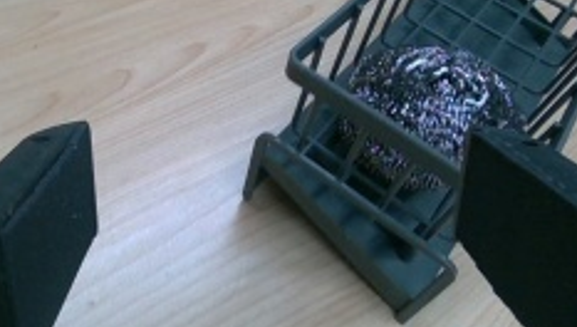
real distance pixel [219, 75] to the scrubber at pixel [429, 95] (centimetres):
13.5
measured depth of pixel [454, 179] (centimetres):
17.5
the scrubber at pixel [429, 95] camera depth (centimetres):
21.7
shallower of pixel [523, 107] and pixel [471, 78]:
pixel [471, 78]
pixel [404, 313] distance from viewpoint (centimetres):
24.3
